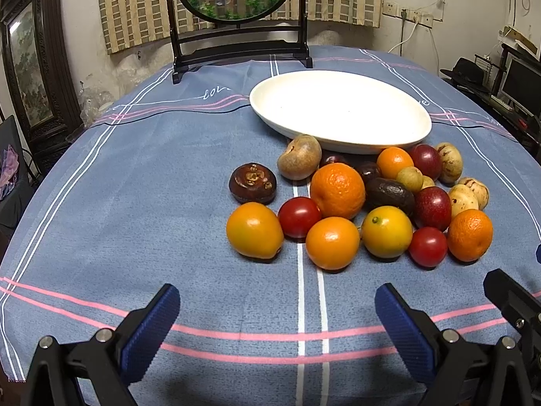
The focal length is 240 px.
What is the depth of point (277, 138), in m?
0.275
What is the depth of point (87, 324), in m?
0.125
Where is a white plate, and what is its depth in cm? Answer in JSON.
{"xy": [355, 114], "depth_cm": 31.7}
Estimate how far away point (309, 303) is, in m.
0.142
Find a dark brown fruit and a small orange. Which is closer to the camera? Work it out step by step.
Dark brown fruit: pixel (251, 182), depth ≈ 20.3 cm
Small orange: pixel (336, 187), depth ≈ 17.1 cm
Comparison: 17.1 < 20.3
Closer: small orange
